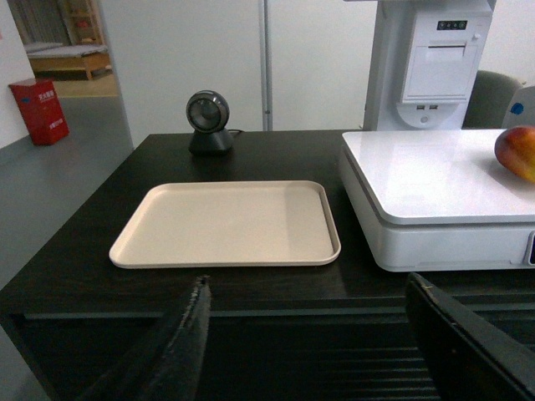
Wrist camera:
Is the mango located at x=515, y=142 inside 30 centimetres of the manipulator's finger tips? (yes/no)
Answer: No
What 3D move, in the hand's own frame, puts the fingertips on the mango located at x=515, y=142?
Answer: 28.9 centimetres to the right, 7.1 centimetres down and 31.8 centimetres forward
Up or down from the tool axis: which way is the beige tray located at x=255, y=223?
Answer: Down
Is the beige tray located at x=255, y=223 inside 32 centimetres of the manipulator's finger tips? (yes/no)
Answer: No
